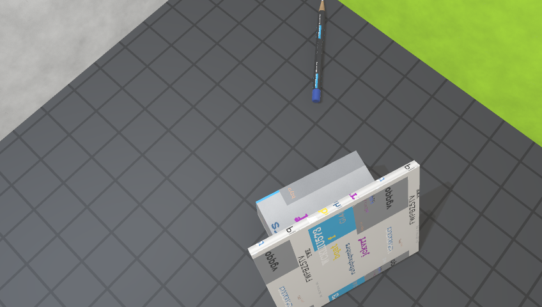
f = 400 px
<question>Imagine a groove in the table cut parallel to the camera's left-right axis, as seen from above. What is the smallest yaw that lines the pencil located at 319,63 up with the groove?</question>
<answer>Approx. 85°.</answer>
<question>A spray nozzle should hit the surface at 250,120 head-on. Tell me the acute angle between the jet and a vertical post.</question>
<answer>Approx. 0°.</answer>
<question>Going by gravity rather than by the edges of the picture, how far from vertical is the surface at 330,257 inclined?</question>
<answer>Approx. 32°.</answer>
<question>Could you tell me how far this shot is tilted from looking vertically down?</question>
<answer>Approx. 18°.</answer>
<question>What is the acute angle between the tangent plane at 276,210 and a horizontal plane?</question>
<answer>Approx. 0°.</answer>
